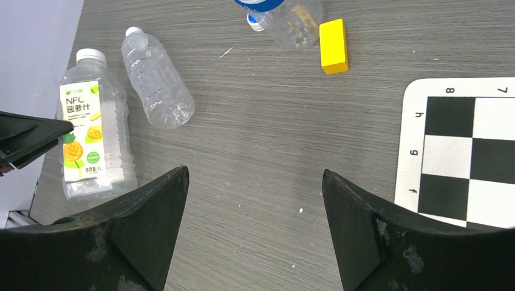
If you edit the photo so the bottle at pixel x=160, y=87 and the white-yellow-orange label at pixel x=82, y=142 trade places, would the bottle at pixel x=160, y=87 then be on the right or left of the white-yellow-orange label at pixel x=82, y=142?
left
If the photo is rotated 90 degrees clockwise, which ends up farther right: the bottle at pixel x=160, y=87 or the white-yellow-orange label at pixel x=82, y=142?
the bottle
From the camera's viewpoint, would 'go right of the white-yellow-orange label at pixel x=82, y=142' be a good hint for finding the bottle at pixel x=160, y=87?
yes
